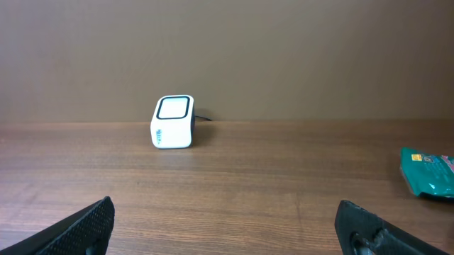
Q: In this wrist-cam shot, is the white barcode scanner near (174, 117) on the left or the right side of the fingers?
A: Left.
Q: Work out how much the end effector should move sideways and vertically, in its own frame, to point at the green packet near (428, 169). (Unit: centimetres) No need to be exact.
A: 32 cm to the right; 14 cm down.
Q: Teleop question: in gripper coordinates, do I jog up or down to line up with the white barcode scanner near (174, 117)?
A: Down.
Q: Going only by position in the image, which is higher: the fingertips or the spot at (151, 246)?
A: The fingertips.
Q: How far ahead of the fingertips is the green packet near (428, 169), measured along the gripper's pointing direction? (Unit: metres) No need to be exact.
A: 0.23 m.
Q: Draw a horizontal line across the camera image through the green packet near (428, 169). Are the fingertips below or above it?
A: Below.
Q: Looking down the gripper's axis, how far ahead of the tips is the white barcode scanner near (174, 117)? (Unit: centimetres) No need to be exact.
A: 40 cm.
